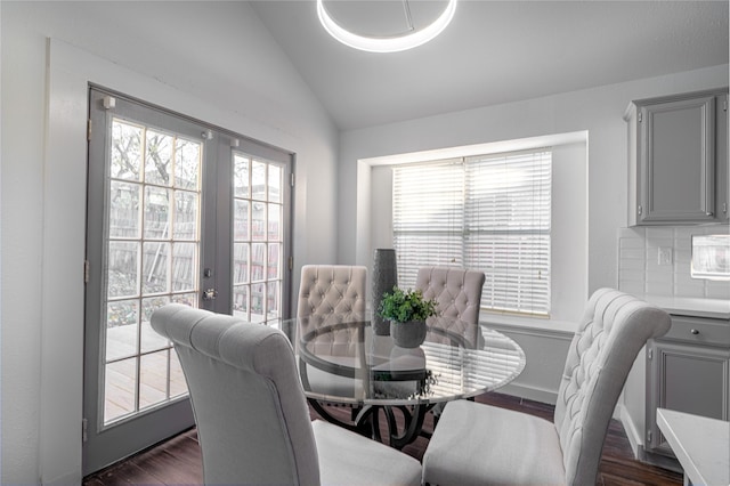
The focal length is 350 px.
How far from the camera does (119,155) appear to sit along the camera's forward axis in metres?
2.04

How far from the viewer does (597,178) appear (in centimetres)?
269

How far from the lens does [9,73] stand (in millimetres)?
1598

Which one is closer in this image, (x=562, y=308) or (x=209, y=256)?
(x=209, y=256)

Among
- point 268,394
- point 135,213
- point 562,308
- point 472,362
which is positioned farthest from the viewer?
point 562,308

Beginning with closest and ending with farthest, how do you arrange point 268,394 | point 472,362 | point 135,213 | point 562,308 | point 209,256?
point 268,394
point 472,362
point 135,213
point 209,256
point 562,308

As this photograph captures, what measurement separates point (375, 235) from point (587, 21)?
2.60 m

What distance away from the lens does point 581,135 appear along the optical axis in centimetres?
285

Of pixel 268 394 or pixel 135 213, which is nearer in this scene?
pixel 268 394

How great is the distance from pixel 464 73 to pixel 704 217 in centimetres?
189

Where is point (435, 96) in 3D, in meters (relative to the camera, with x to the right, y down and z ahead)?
(0.63, -1.31, 3.16)

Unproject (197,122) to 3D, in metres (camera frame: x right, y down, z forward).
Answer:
(-1.15, -0.83, 2.45)

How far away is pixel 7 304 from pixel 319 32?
2.65m

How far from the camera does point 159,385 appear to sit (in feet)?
7.39

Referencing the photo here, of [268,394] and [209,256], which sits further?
[209,256]

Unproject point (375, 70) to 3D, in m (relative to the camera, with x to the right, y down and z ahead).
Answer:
(0.09, -1.50, 3.07)

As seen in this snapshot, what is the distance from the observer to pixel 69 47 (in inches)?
69.7

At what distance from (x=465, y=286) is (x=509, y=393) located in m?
1.27

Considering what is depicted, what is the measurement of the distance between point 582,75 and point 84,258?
3466 millimetres

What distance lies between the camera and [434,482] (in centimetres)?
123

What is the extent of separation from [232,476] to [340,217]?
3.08m

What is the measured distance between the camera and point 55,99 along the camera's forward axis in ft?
5.62

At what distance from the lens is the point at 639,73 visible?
2525 millimetres
